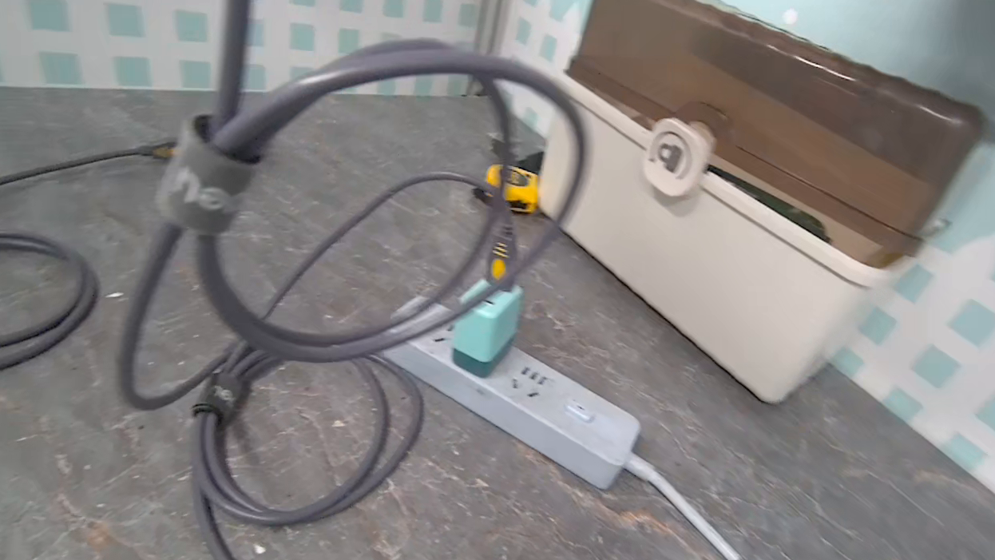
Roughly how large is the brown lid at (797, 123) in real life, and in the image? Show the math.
True size ≈ 30.3 cm
Opposite edges: (583, 35), (947, 185)
Size in pixels = √((947 − 583)² + (185 − 35)²) = 394 px
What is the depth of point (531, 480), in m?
0.325
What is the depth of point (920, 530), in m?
0.387
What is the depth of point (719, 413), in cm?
41.9
